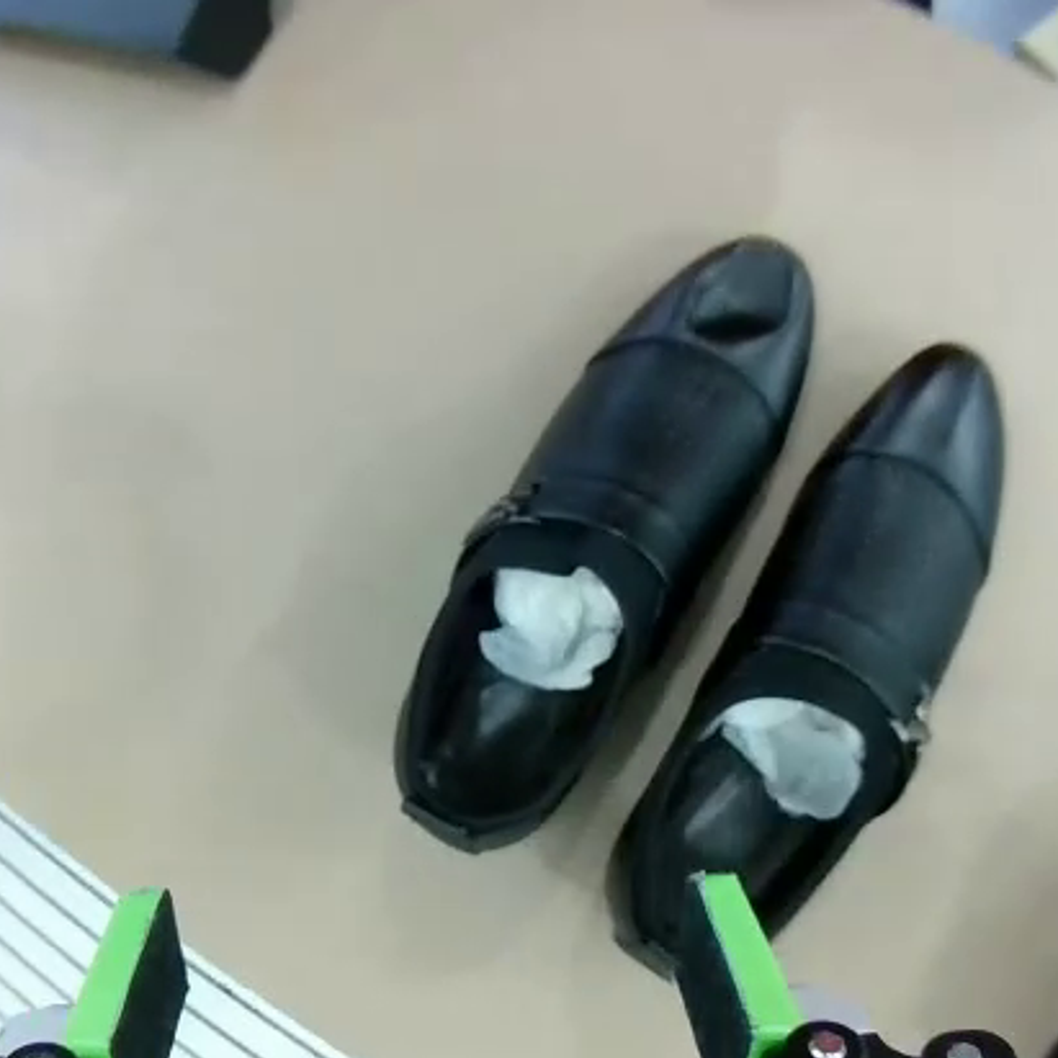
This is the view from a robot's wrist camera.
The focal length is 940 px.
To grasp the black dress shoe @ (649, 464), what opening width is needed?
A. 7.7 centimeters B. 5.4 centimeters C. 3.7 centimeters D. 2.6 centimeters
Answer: A. 7.7 centimeters
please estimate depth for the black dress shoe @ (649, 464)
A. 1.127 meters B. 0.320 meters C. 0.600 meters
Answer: B. 0.320 meters
